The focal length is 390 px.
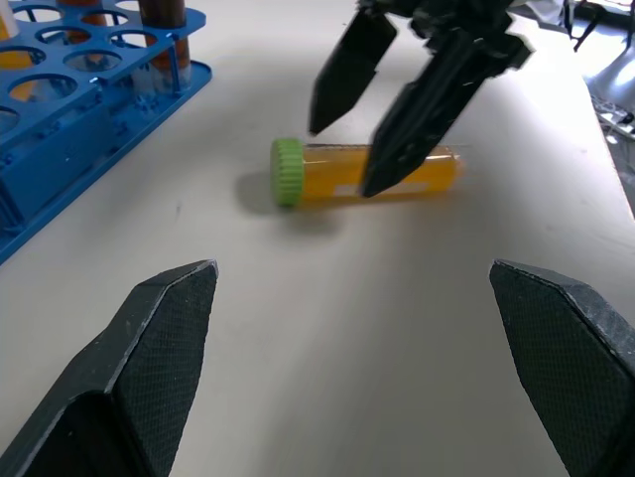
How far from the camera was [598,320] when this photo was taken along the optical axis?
0.216ft

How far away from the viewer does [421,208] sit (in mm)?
220

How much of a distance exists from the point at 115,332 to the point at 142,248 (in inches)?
5.01

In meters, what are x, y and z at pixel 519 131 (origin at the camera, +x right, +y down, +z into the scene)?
(0.154, -0.083, 0.297)

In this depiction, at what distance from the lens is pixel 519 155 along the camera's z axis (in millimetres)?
272

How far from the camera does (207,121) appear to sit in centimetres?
26.0

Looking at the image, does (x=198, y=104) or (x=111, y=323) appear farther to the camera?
(x=198, y=104)

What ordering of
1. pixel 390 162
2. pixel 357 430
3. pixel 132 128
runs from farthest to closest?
pixel 132 128 → pixel 390 162 → pixel 357 430

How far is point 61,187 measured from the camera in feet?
0.625

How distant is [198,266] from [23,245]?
13.7 centimetres

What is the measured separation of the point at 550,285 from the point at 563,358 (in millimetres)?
13

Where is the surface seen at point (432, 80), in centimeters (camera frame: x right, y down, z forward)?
(4.5, -6.2, 15.2)

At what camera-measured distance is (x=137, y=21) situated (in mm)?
249

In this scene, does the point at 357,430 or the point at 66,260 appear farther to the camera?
the point at 66,260

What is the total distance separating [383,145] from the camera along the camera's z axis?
166 millimetres

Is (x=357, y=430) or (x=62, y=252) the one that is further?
(x=62, y=252)

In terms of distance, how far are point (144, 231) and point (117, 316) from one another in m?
0.132

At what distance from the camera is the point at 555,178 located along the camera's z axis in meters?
0.258

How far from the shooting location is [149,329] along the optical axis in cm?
6.5

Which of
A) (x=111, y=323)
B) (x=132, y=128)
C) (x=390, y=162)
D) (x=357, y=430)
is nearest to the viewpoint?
(x=111, y=323)

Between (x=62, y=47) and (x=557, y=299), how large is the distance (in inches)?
10.31

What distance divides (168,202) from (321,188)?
8.0 cm

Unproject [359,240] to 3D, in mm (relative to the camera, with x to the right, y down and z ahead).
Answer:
(22, 0, 198)
